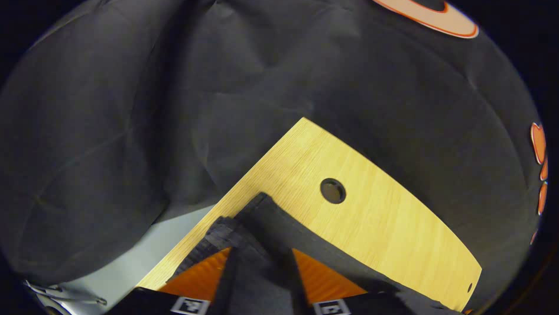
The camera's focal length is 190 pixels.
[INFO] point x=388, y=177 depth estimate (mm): 419
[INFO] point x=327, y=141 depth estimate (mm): 445
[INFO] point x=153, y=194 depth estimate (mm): 661
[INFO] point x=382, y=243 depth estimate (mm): 301
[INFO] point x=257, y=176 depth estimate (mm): 331
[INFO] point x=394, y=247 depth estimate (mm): 300
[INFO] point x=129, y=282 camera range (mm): 534
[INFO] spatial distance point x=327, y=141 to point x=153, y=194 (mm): 717
